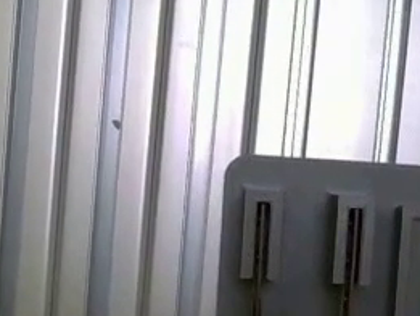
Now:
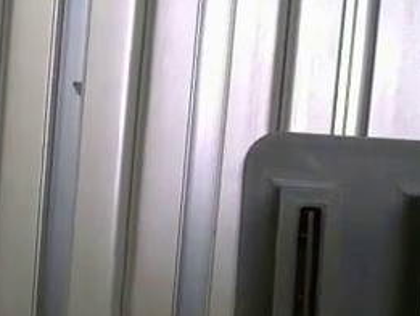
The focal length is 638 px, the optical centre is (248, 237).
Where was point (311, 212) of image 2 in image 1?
[263, 205]
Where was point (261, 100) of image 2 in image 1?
[235, 133]
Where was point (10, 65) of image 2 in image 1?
[73, 111]
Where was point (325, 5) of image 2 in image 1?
[277, 71]
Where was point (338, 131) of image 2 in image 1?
[285, 153]
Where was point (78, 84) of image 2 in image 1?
[116, 122]
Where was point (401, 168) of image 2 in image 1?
[324, 177]
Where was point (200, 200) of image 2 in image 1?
[196, 198]
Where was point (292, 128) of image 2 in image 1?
[255, 151]
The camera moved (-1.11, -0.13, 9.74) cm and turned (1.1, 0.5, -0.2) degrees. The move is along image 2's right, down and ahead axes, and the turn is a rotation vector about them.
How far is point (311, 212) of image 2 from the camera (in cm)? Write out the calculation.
Same point in image 1: (263, 205)
Lens distortion: small
With the camera's turn undone = (263, 205) rotated by (-1.1, -0.5, 0.2) degrees = (258, 217)
Shift in x = 258 - 311 = -53 px
Pixels from centre = 258 - 248 = 10 px
Depth = (focal length × move right - pixels from centre × move ahead) / shift = (638 × (-1.11) - 10 × 9.74) / (-53) = (-708.18 - 97.4) / (-53) = -805.58 / (-53) = 15.2 cm
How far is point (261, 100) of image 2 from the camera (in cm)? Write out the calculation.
Same point in image 1: (235, 133)
Lens distortion: small
With the camera's turn undone = (235, 133) rotated by (-1.1, -0.5, 0.2) degrees = (230, 145)
Shift in y = 145 - 100 = 45 px
Pixels from centre = 145 - 237 = -92 px
Depth = (focal length × move down - pixels from centre × move ahead) / shift = (638 × (-0.13) - (-92) × 9.74) / 45 = (-82.94 - (-896.08)) / 45 = 813.14 / 45 = 18.1 cm
